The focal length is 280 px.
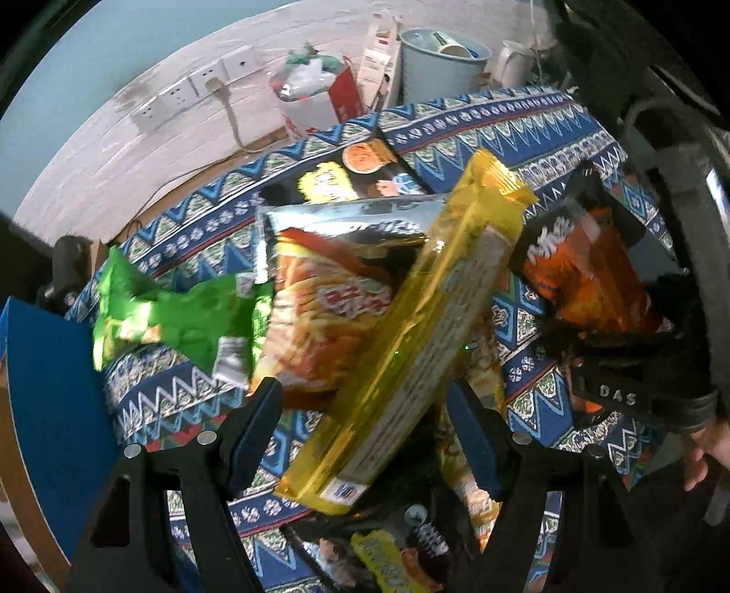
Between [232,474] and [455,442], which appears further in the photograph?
[455,442]

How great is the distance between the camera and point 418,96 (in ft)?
1.740

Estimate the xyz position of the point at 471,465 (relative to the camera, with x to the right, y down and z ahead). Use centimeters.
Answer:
(3.5, 5.1, 7.5)

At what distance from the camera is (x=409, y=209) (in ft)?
0.438

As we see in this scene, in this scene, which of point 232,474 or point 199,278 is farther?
point 199,278

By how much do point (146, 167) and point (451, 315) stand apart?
0.751 metres

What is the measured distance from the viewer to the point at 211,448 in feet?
0.210

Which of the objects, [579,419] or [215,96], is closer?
[579,419]

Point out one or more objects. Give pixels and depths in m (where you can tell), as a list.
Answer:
- dark pack [356, 178]: 0.146 m
- patterned cloth [525, 132]: 0.185 m
- red-orange chips bag [333, 310]: 0.118 m
- pale bucket [438, 64]
- long yellow pack [424, 329]: 0.105 m
- green bag [183, 319]: 0.110 m

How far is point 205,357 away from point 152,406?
70 millimetres

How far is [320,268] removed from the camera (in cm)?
12.1

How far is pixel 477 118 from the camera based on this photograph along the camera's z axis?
18.5 centimetres

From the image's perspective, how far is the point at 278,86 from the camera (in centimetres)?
39.1

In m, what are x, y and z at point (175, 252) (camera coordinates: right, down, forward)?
(-0.133, -0.039, 0.163)

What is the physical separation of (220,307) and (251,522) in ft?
0.410

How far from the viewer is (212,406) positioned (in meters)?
0.137

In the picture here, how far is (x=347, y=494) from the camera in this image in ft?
0.340

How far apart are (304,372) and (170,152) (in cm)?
69.8
